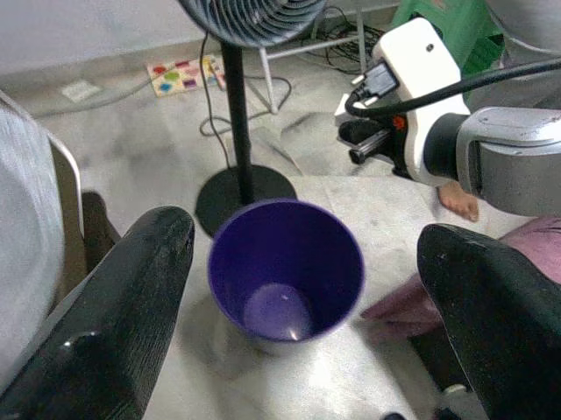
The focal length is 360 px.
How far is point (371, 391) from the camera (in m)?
0.77
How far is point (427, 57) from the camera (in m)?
0.23
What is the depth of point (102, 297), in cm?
6.0
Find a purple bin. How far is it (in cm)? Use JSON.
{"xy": [272, 293], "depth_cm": 85.6}
